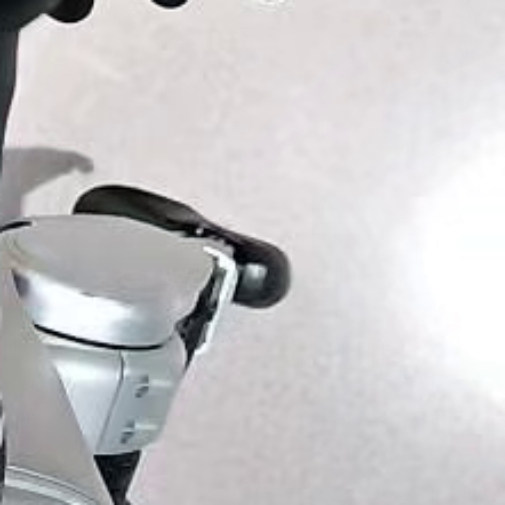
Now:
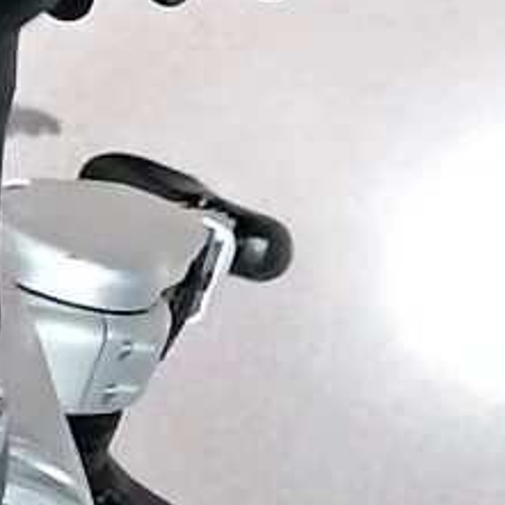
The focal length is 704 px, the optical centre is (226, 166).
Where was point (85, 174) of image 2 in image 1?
[80, 209]
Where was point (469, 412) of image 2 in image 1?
[489, 422]
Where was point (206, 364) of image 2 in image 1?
[214, 393]
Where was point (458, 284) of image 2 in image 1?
[465, 290]
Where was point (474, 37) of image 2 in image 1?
[458, 37]
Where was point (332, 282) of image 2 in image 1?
[336, 298]
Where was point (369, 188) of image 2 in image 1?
[365, 199]
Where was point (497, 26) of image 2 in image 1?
[480, 24]
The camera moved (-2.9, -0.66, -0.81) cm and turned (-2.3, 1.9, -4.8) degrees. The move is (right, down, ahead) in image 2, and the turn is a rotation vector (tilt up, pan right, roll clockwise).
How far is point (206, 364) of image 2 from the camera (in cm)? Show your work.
Same point in image 1: (214, 393)
Lens distortion: small
Corrected for the turn = (214, 393) rotated by (2.3, -1.9, 4.8) degrees = (173, 360)
Disparity in x = 173 − 206 = -33 px
Pixels from centre = 173 − 226 = -53 px
Depth = (focal length × move right − pixels from centre × move ahead) / disparity = (704 × (-2.9) − (-53) × (-0.81)) / (-33) = (-2041.6 − 42.93) / (-33) = -2084.53 / (-33) = 63.2 cm
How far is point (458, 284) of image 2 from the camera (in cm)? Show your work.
Same point in image 1: (465, 290)
Lens distortion: small
Corrected for the turn = (465, 290) rotated by (2.3, -1.9, 4.8) degrees = (428, 278)
Disparity in x = 428 − 458 = -30 px
Pixels from centre = 428 − 226 = 202 px
Depth = (focal length × move right − pixels from centre × move ahead) / disparity = (704 × (-2.9) − 202 × (-0.81)) / (-30) = (-2041.6 − (-163.62)) / (-30) = -1877.98 / (-30) = 62.6 cm
